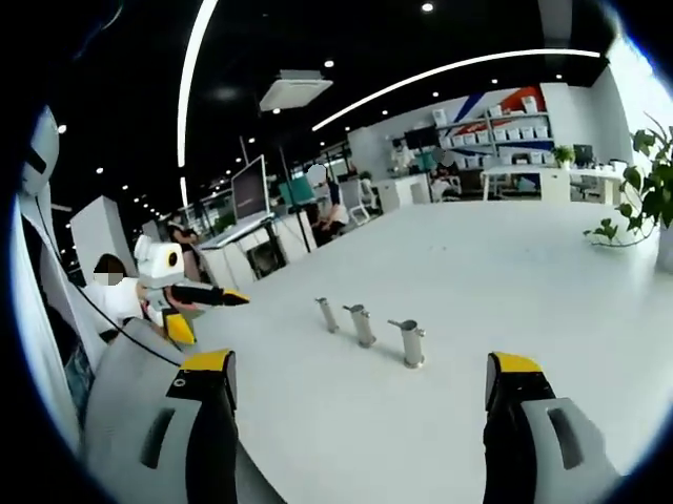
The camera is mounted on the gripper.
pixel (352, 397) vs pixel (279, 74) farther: Pixel (279, 74)
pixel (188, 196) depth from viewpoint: 4.1 m
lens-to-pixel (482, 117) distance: 3.8 m
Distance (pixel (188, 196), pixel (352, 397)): 5.6 m
